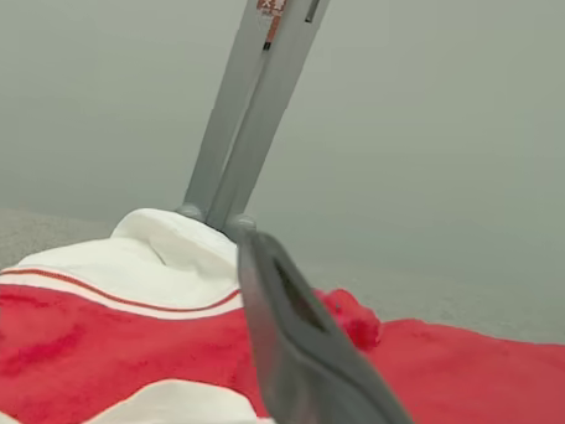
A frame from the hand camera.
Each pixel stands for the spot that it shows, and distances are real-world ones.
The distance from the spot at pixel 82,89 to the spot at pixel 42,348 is 16.6 in.
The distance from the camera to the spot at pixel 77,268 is 10.9 in.
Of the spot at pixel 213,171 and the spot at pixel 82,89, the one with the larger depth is the spot at pixel 213,171.
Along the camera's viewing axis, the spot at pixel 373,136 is 28.2 in out.
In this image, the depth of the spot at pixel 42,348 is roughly 8.8 in.
